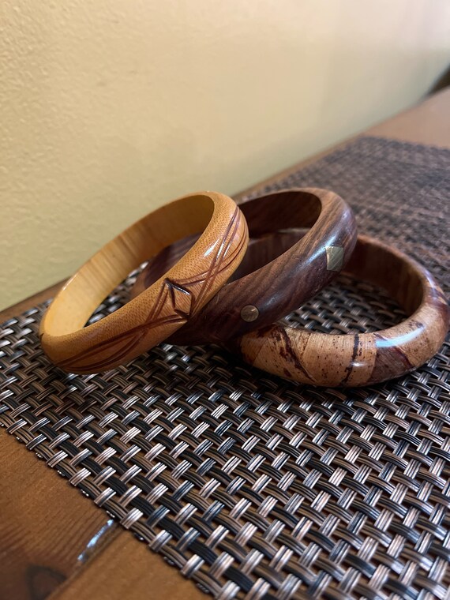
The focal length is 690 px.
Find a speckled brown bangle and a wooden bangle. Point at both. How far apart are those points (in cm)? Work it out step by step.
Speckled brown bangle: pixel (361, 346), depth ≈ 20.9 cm
Wooden bangle: pixel (274, 275), depth ≈ 21.0 cm
Gap across the image ≈ 3.4 cm
Depth gap = 21.0 - 20.9 = 0.1 cm
Total distance = sqrt(gap across the image^2 + depth gap^2) = sqrt(3.4^2 + 0.1^2) = 3.4 cm
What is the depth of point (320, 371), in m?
0.21
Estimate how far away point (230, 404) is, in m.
0.22
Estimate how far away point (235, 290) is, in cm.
21.2
